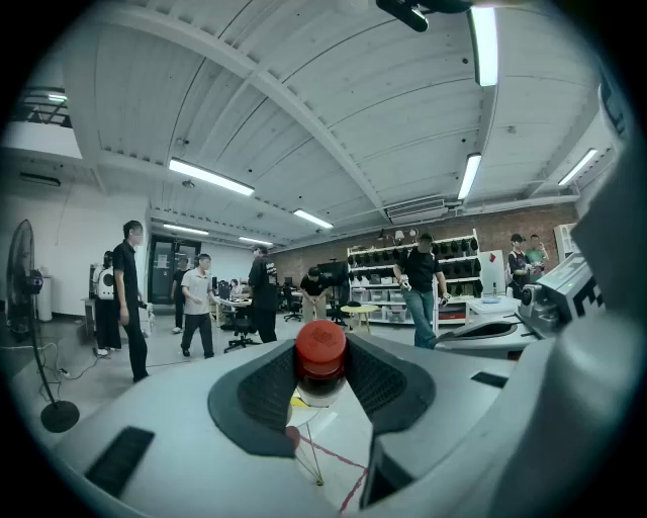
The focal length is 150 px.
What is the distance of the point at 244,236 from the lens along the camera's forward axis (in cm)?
474.9

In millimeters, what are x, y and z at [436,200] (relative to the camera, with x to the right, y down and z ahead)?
(2470, -1261, 2778)

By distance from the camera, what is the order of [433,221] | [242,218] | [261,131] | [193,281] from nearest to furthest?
[261,131], [193,281], [433,221], [242,218]

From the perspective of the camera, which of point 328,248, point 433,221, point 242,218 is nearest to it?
point 433,221

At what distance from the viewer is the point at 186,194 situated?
2.431 meters

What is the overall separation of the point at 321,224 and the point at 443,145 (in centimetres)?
284.1

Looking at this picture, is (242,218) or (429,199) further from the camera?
(242,218)

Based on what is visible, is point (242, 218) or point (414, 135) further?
point (242, 218)

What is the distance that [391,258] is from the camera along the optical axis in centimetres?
347.8

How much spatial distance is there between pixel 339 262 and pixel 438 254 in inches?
101.12

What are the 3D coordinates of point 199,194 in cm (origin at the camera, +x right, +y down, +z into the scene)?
(-259.1, -133.2, 253.5)

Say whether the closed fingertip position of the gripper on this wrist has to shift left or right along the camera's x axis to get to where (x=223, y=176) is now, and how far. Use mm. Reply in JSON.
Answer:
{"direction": "left", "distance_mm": 1316}

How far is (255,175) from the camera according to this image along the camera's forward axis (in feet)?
7.425

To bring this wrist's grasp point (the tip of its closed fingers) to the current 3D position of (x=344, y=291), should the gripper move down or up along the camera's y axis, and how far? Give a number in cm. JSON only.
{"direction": "down", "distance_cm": 78.6}

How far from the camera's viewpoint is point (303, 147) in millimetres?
1783

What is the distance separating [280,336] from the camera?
3.066 metres

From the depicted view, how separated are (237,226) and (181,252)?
219.6 cm

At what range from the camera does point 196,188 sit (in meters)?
2.314

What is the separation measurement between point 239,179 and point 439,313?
481.2 cm

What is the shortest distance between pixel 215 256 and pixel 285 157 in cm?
461.4

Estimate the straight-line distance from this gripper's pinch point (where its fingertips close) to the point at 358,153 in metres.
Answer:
2.425

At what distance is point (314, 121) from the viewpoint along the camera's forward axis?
1.275 meters

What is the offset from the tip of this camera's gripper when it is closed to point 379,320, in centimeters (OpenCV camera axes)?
(136.4, 146.4, 334.1)

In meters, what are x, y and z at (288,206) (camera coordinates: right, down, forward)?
(-0.836, -1.236, 3.506)

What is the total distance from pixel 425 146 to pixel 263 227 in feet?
15.308

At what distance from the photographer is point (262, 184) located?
2546 mm

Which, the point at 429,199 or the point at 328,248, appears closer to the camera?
the point at 429,199
